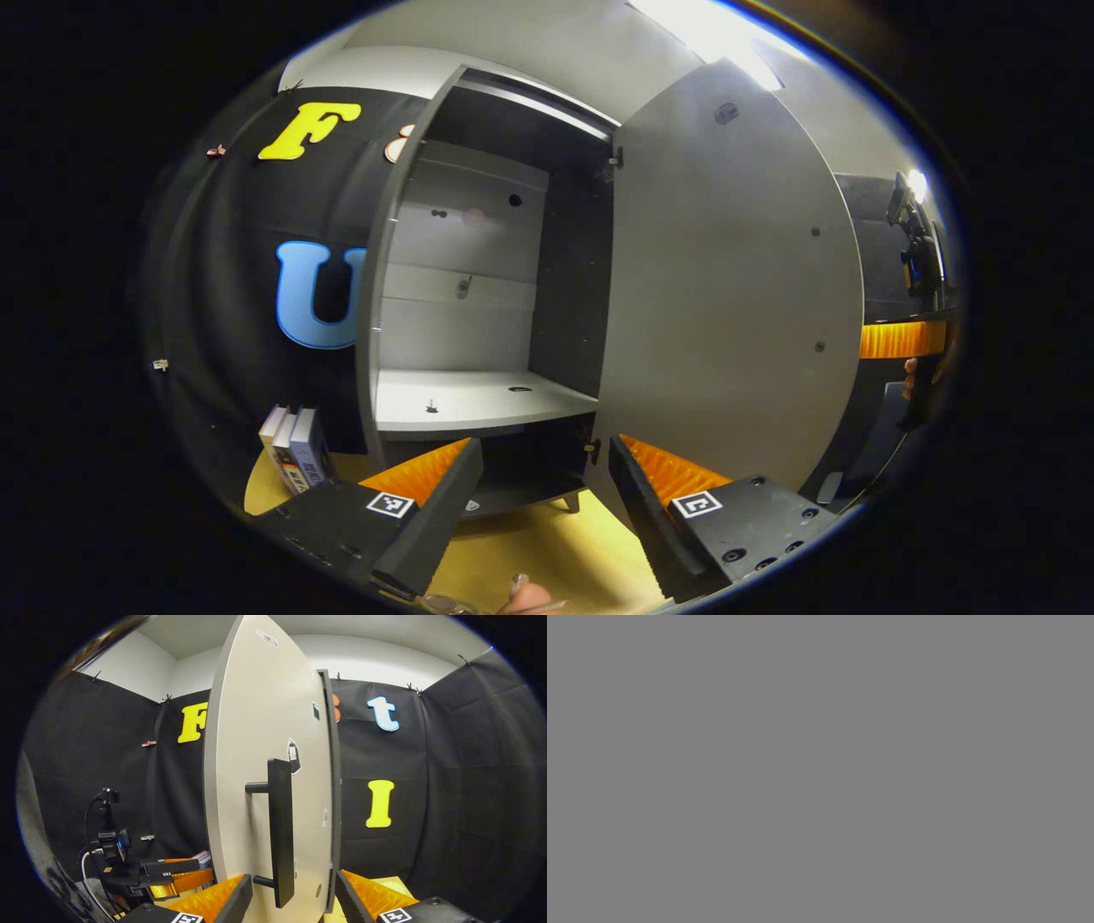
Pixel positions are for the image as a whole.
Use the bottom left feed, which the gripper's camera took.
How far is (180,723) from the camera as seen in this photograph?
1.077m

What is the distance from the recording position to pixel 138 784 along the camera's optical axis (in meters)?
0.912

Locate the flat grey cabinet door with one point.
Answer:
(263, 811)

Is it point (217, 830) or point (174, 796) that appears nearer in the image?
point (217, 830)

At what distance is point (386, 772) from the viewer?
0.880 m

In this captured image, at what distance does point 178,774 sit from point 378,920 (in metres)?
1.141

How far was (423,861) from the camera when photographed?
684 millimetres

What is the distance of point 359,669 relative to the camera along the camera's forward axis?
105.0cm

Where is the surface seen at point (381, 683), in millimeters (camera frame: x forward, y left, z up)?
(941, -689, 676)

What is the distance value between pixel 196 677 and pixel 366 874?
197.9 cm

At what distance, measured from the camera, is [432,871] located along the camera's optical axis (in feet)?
1.913

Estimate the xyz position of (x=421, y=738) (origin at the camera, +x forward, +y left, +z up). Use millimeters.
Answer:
(849, -891, 248)

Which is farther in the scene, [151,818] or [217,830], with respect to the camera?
[151,818]

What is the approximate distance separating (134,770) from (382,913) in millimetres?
1266

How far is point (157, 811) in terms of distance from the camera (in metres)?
0.983

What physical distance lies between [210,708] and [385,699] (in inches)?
45.63

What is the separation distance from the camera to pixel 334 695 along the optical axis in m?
0.976

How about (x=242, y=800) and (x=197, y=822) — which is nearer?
(x=242, y=800)
